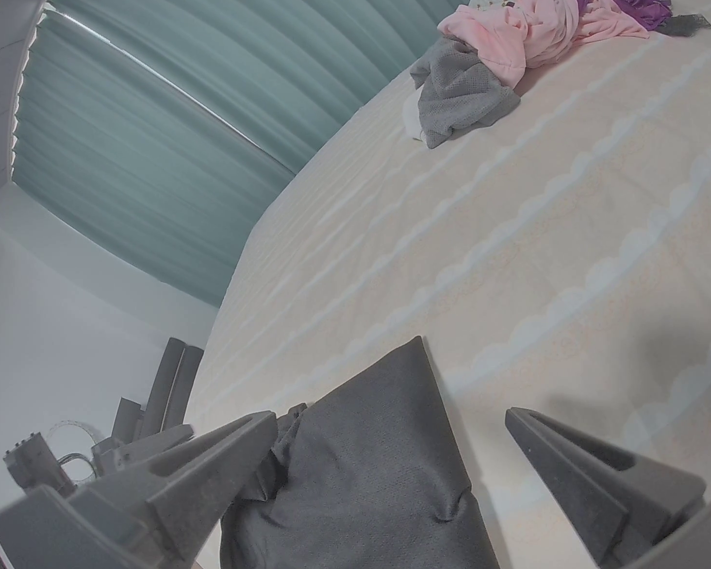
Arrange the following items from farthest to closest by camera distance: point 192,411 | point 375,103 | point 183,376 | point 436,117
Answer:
point 183,376, point 375,103, point 192,411, point 436,117

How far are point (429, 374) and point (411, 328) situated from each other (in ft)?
0.157

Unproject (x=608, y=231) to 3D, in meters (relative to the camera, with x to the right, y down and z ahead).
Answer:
(0.154, -0.034, 0.107)

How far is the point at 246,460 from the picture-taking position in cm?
7.1

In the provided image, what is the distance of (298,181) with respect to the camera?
42.42 inches

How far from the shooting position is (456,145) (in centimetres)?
27.6

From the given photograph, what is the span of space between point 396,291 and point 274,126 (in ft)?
5.010

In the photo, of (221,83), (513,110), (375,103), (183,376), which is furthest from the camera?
(183,376)

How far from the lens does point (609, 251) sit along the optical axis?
103mm

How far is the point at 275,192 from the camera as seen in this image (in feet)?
5.363

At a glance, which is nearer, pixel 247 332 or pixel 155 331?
pixel 247 332

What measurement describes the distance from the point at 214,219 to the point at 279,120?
35.62 inches

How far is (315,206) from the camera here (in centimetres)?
59.6

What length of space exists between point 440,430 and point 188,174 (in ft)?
6.553

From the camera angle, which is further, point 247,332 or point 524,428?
point 247,332

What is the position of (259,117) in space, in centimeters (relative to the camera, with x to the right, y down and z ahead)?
(-57.7, -96.4, 127.5)

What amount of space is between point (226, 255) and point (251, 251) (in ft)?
3.896

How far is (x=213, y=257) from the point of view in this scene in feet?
6.701

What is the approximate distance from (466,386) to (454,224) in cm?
14.3

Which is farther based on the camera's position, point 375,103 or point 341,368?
point 375,103

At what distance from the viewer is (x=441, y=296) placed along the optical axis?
0.626ft

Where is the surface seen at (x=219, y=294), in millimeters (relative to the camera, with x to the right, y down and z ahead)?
(-1371, 93, 2388)

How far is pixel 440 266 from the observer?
20.7 cm
